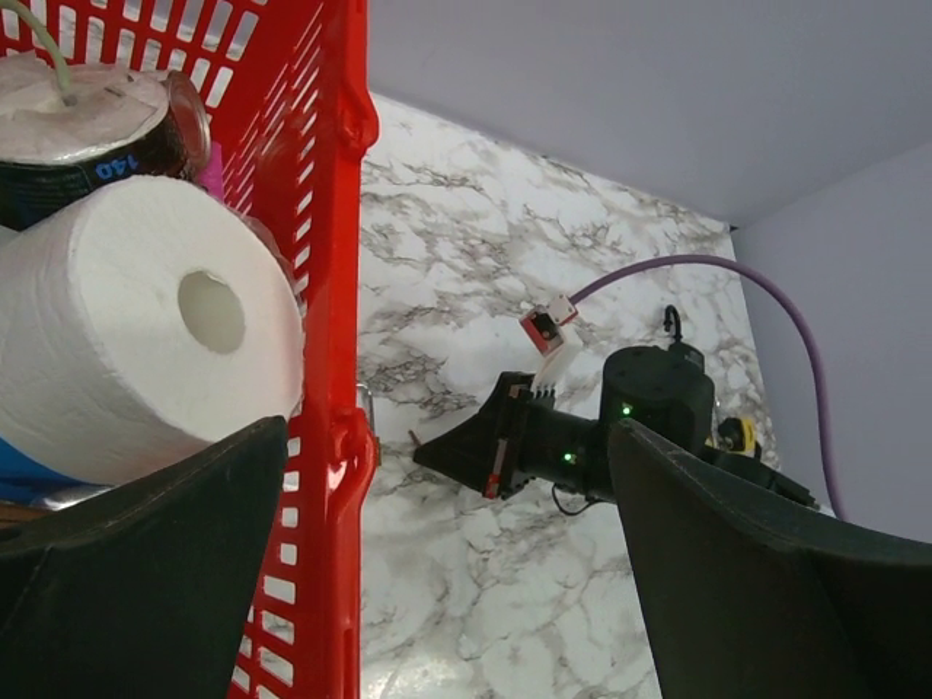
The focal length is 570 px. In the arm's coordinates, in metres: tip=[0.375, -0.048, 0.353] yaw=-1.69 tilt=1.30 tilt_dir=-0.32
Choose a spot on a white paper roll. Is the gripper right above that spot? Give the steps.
White paper roll: at (150, 321)
Going straight down, the gripper lands at: (302, 480)
Gap right in the picture ≈ -0.067 m
Gap up in the picture ≈ 0.044 m
Picture right, in the arm's axes = (cos(yaw), sin(yaw)) = (cos(-1.69), sin(-1.69)) = (-0.119, -0.993)
Picture up, in the arm's axes = (-sin(yaw), cos(yaw)) = (0.993, -0.119)
Move = gap right · picture right + gap up · picture up = -0.067 · (-0.119, -0.993) + 0.044 · (0.993, -0.119) = (0.052, 0.061) m
Target = tip + move = (0.375, -0.048) + (0.052, 0.061) = (0.427, 0.013) m
Length of the move = √(0.052² + 0.061²) = 0.080 m
Lined up (within 0.02 m)? 0.080 ≥ 0.02, so no
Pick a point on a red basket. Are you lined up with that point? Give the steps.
Red basket: at (277, 66)
Going straight down, the gripper lands at: (302, 480)
Gap right in the picture ≈ -0.022 m
Gap up in the picture ≈ 0.269 m
Picture right, in the arm's axes = (cos(yaw), sin(yaw)) = (cos(-1.69), sin(-1.69)) = (-0.119, -0.993)
Picture up, in the arm's axes = (-sin(yaw), cos(yaw)) = (0.993, -0.119)
Move = gap right · picture right + gap up · picture up = -0.022 · (-0.119, -0.993) + 0.269 · (0.993, -0.119) = (0.270, -0.010) m
Target = tip + move = (0.375, -0.048) + (0.270, -0.010) = (0.645, -0.058) m
Length of the move = √(0.270² + (-0.010)²) = 0.270 m
Lined up (within 0.02 m)? 0.270 ≥ 0.02, so no
